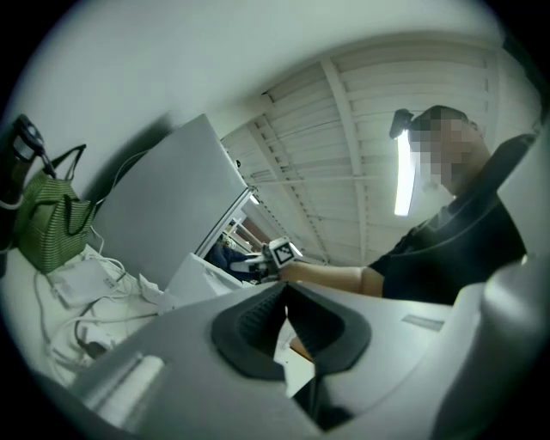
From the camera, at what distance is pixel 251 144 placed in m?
2.354

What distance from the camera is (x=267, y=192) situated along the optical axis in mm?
3416

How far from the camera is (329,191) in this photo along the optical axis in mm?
2303

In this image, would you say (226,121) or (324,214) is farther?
(324,214)

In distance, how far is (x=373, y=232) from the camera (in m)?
2.488

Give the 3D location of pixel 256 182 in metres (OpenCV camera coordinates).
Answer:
(-0.604, -0.933, 3.358)

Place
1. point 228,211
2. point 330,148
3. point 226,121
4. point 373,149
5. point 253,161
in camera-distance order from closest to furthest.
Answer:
point 228,211 → point 226,121 → point 373,149 → point 330,148 → point 253,161

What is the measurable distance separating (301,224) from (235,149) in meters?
2.707

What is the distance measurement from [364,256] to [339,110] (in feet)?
11.810

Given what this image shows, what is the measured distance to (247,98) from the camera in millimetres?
1178

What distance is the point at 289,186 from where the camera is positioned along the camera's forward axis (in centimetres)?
273.5

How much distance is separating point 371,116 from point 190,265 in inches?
75.44

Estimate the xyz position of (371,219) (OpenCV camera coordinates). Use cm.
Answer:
(181.7, 4.0, 224.2)

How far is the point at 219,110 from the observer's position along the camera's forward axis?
1.008 meters

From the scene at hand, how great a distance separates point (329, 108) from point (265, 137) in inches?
47.01

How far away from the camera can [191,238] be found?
59.2 centimetres

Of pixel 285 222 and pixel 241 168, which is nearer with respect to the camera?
pixel 241 168
